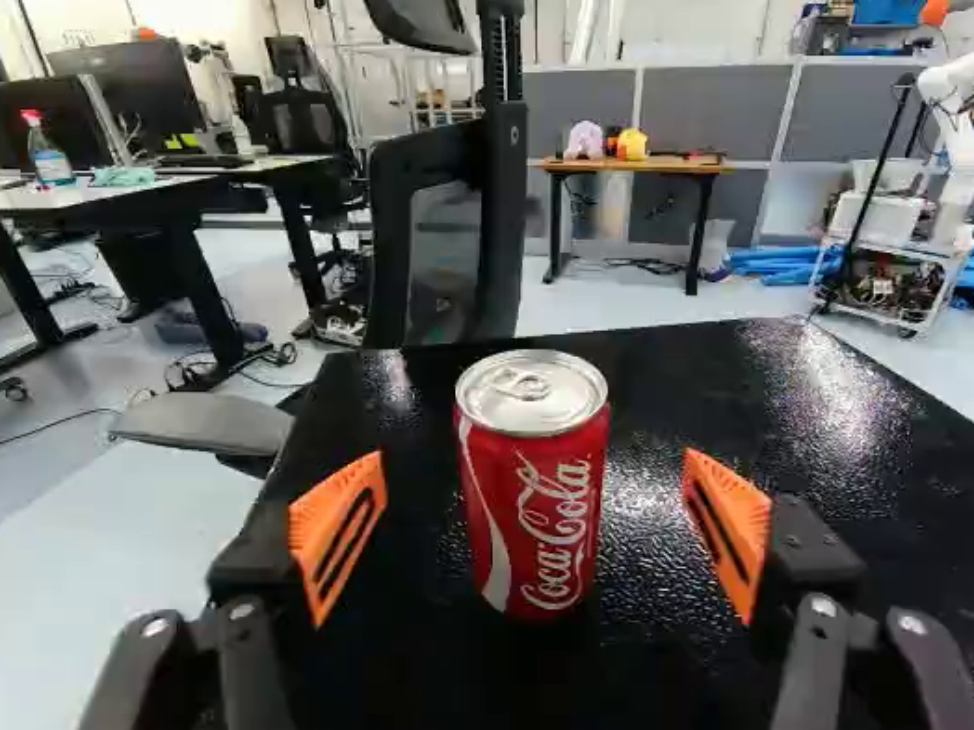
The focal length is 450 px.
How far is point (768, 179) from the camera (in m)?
2.742
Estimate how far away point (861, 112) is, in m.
2.446
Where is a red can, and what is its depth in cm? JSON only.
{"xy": [530, 411], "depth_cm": 14.9}
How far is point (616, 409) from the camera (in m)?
0.334
